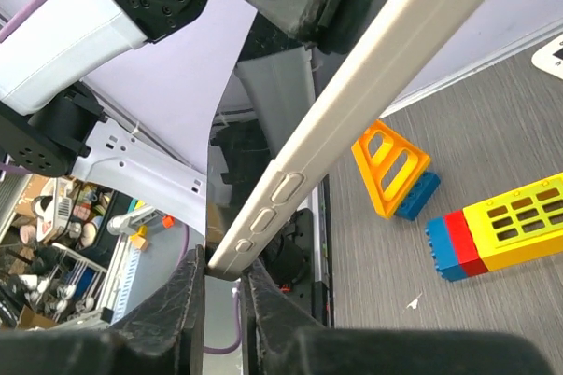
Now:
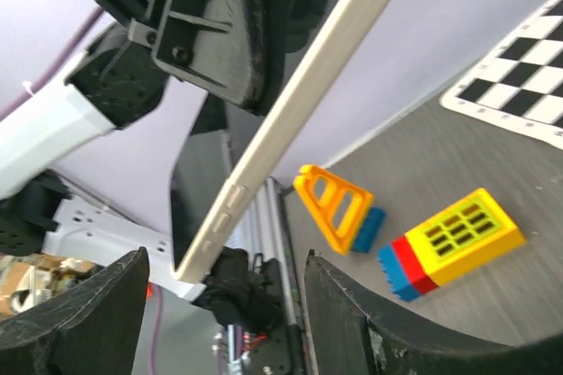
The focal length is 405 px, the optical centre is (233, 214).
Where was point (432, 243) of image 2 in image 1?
[493, 224]
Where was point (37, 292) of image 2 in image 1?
[59, 199]
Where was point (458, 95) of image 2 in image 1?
[556, 53]
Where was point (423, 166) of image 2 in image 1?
[495, 133]
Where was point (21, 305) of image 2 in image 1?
[43, 210]
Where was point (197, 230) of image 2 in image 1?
moved
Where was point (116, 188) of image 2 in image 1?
[148, 111]
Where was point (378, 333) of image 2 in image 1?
on the gripper
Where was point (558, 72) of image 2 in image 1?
out of view
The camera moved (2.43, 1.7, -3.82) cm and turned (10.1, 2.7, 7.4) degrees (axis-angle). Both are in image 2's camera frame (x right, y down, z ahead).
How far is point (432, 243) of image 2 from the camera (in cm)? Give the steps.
Match in image 1: (493, 224)
Lens distortion: small
Corrected for the turn = (493, 224) rotated by (-10.1, -2.7, -7.4) degrees = (474, 263)
Parallax in x = 474 - 432 = 42 px
Pixels from centre = 474 - 233 = 241 px
Depth = (focal length × move right - pixels from centre × move ahead) / parallax = (405 × 2.43 - 241 × (-3.82)) / 42 = (984.15 - (-920.62)) / 42 = 1904.77 / 42 = 45.4 cm
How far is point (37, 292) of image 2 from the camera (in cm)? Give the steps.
Match in image 1: (59, 199)
Lens distortion: small
Corrected for the turn = (59, 199) rotated by (-10.1, -2.7, -7.4) degrees = (37, 296)
Parallax in y = 296 - 292 = 4 px, too small to triangulate
Depth ≈ 273.4 cm
